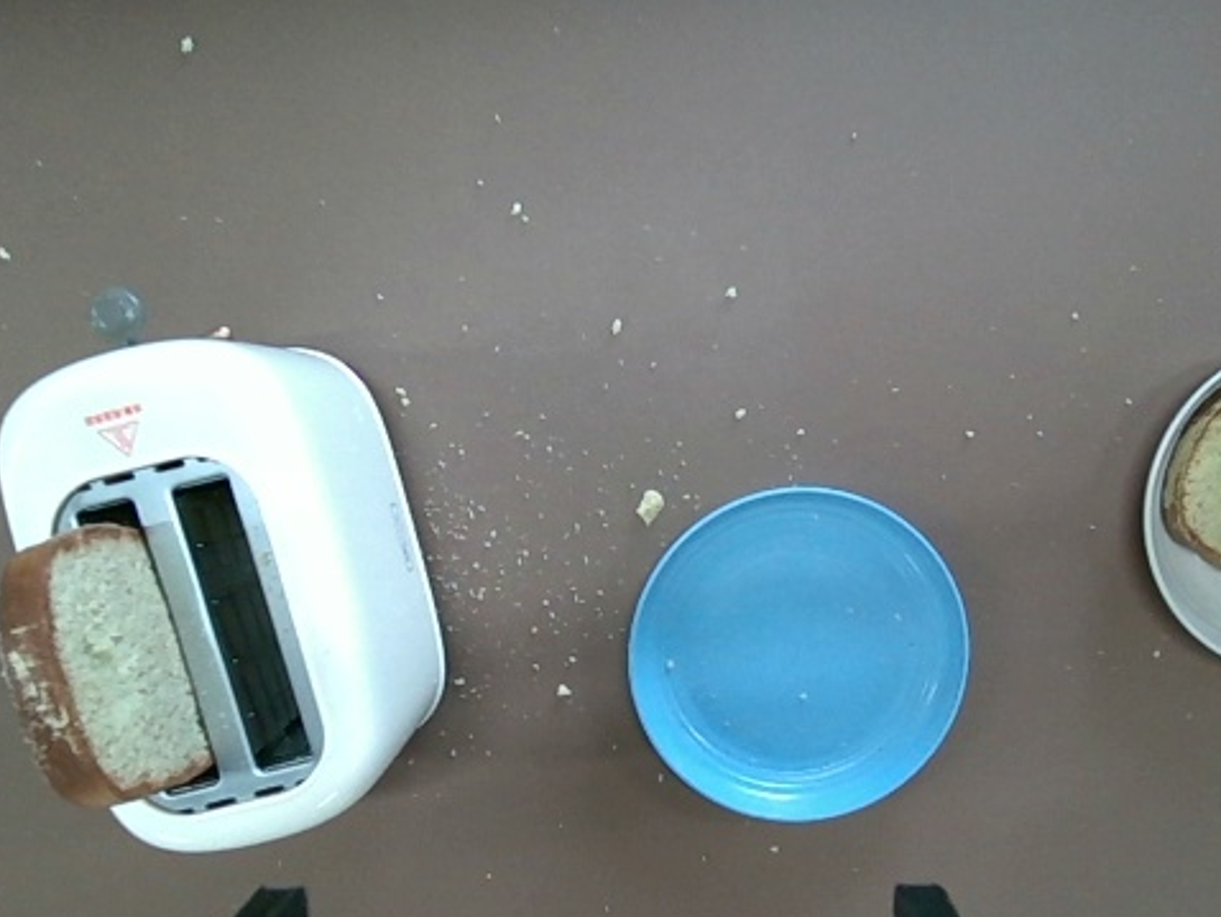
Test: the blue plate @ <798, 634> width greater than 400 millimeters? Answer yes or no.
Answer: no
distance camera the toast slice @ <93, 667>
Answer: About 35.8 centimeters from the camera.
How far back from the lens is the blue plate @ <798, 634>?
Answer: 58.8 centimeters or so.
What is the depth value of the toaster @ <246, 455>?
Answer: I'd estimate 41.1 centimeters.
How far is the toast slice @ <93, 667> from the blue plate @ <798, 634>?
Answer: That's roughly 36.8 centimeters.
